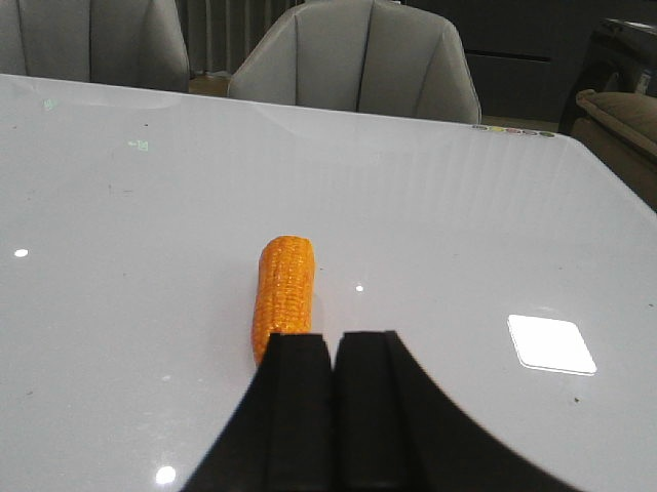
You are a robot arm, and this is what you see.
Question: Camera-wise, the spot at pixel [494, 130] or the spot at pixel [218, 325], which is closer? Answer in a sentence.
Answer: Of the spot at pixel [494, 130] and the spot at pixel [218, 325], the lower depth value goes to the spot at pixel [218, 325].

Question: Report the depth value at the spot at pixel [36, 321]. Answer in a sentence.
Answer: The distance between the lens and the spot at pixel [36, 321] is 0.357 meters.

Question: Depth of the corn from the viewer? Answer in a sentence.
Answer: Measured from the camera, the corn is 0.341 meters away.

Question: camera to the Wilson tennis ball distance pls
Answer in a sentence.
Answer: There isn't a Wilson tennis ball in this view.

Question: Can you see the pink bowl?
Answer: no

